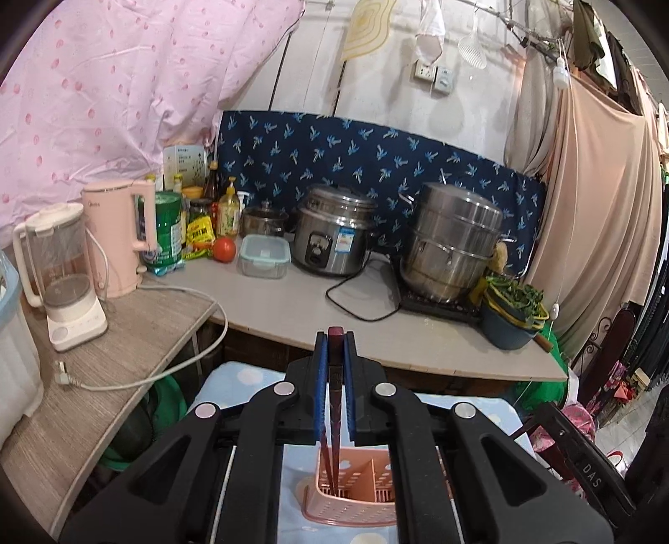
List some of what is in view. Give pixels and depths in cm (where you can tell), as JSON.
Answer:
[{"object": "light blue spotted cloth", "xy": [246, 377], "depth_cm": 44.1}, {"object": "tomato", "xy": [224, 249], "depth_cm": 72.3}, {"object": "pink kettle", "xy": [116, 238], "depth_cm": 38.4}, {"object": "dark red chopstick", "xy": [335, 398], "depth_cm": 11.4}, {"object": "rice cooker", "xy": [330, 230], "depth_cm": 72.9}, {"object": "pink perforated utensil basket", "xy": [351, 493]}]

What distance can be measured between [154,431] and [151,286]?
1.214ft

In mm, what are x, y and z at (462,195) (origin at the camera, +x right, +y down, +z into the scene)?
(332, -200, 594)

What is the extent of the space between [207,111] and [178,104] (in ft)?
0.502

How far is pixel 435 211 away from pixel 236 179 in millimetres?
820

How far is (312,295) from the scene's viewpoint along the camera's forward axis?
0.694 metres

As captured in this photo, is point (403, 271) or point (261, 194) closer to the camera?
point (403, 271)

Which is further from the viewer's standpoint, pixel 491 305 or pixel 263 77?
pixel 263 77

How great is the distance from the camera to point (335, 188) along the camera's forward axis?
77.2cm

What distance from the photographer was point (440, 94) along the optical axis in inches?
33.72

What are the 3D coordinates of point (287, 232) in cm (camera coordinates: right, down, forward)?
(-18.9, -15.2, 98.9)

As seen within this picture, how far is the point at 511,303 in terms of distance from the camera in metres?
0.579

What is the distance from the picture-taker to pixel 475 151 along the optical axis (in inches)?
37.12

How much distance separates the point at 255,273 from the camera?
0.699 metres

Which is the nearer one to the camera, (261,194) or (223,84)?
(223,84)

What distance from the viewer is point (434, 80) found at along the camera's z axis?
808 millimetres

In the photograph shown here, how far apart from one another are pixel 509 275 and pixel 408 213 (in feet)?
1.644

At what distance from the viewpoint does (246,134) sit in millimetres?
909
